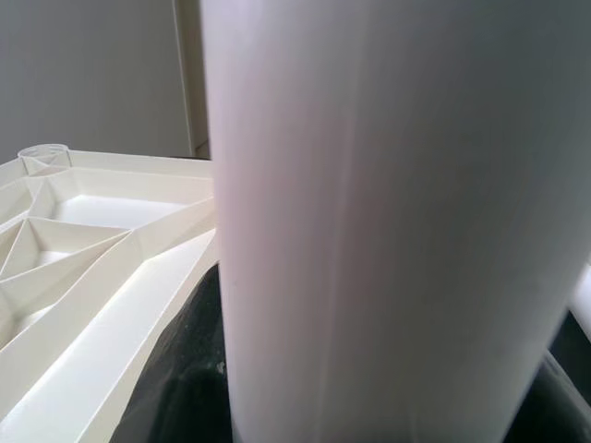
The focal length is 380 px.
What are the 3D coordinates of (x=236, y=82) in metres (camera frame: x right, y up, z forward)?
(-0.008, 0.018, 0.051)

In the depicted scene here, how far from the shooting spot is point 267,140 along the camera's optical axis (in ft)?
0.164

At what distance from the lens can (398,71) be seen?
0.042 meters

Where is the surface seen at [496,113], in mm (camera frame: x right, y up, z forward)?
(23, 12, 43)

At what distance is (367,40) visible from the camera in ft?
0.136

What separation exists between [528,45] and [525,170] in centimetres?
1.4

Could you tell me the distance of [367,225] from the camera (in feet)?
0.160

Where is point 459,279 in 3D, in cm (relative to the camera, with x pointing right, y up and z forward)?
(2.2, -0.9, 5.1)

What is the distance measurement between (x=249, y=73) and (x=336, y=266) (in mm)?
28

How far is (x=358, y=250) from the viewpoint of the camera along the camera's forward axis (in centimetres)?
5.0

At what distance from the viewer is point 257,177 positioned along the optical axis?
0.172 feet

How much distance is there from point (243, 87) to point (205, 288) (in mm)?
39

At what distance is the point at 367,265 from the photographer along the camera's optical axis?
0.166 feet

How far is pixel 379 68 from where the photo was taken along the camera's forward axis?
42 millimetres

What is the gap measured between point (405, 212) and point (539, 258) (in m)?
0.021

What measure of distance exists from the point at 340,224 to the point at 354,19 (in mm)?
24

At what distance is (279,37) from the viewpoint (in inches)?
1.76
